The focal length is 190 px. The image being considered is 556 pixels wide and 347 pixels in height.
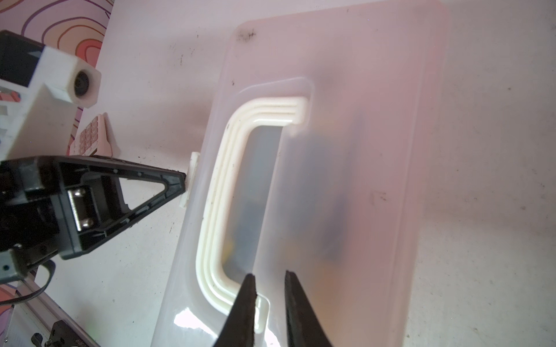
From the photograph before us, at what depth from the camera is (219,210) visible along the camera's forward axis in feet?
0.427

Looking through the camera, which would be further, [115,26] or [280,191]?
[115,26]

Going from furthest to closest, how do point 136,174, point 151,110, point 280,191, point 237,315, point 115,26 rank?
point 115,26 > point 151,110 > point 136,174 > point 280,191 > point 237,315

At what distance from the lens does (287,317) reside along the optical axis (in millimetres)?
81

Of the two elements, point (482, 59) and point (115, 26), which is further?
point (115, 26)

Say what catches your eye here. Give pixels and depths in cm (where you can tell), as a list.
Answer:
- handle (222, 192): 13.1 cm
- cloudy lid (361, 150)
- latch (193, 168)

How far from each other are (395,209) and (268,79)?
0.342 feet

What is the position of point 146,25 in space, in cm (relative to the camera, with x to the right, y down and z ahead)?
(-27.0, -31.2, 43.8)

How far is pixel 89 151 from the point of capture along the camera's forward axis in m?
0.399

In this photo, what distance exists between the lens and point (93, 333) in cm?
34.4

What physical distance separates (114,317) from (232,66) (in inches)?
16.87

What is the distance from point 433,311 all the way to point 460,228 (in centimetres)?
7.5

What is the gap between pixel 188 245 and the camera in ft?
0.441

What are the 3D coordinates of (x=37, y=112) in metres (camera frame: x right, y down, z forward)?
(-0.160, -0.040, 0.135)

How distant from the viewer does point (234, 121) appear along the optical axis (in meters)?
0.134

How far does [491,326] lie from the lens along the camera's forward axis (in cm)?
16.0

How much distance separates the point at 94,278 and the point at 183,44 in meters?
0.453

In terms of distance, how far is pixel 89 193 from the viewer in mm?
143
